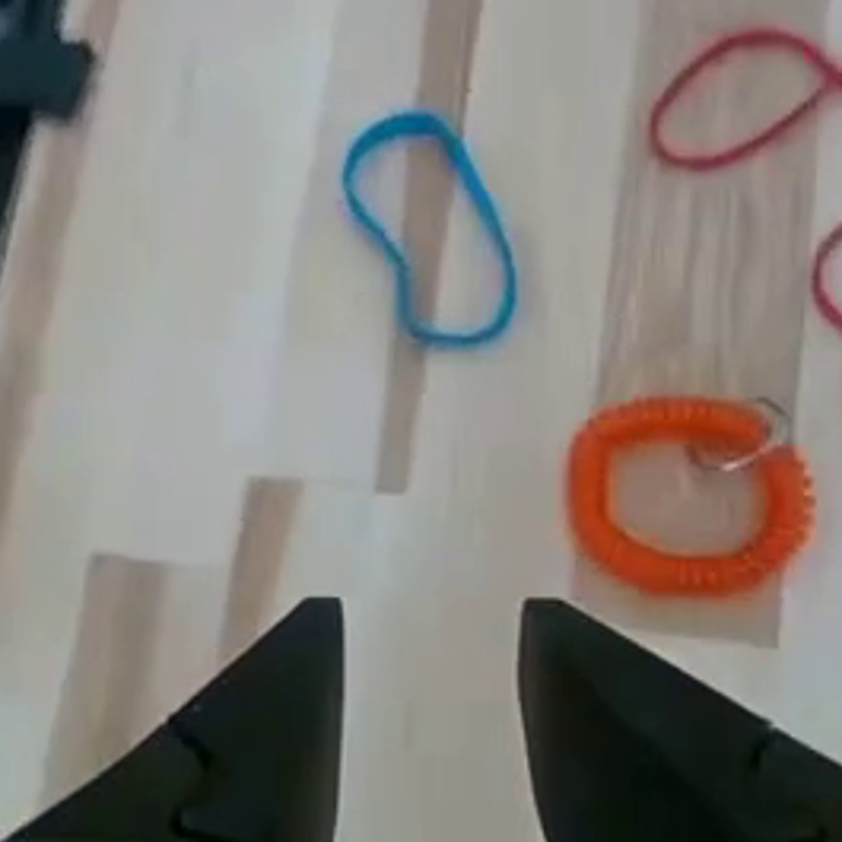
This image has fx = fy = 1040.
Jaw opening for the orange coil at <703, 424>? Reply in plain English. Around 53mm, I'd say.
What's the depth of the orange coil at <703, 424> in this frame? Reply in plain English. Maybe 240mm.
